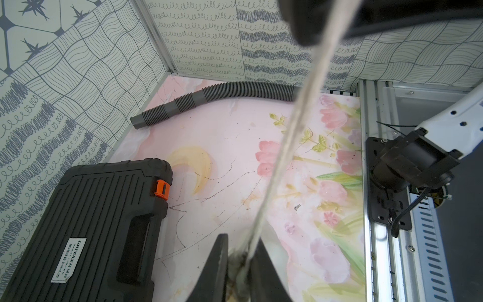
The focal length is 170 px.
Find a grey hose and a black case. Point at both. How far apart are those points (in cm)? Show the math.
Grey hose: pixel (230, 89), depth ≈ 56.7 cm
Black case: pixel (104, 205), depth ≈ 37.7 cm
Difference in the image plane ≈ 40.6 cm
Depth difference = 56.7 - 37.7 = 19.0 cm
Total distance = √(difference in the image plane² + depth difference²) = √(40.6² + 19.0²) = 44.8 cm
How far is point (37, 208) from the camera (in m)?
0.422
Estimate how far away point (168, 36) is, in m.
0.643
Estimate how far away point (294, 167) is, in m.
0.439
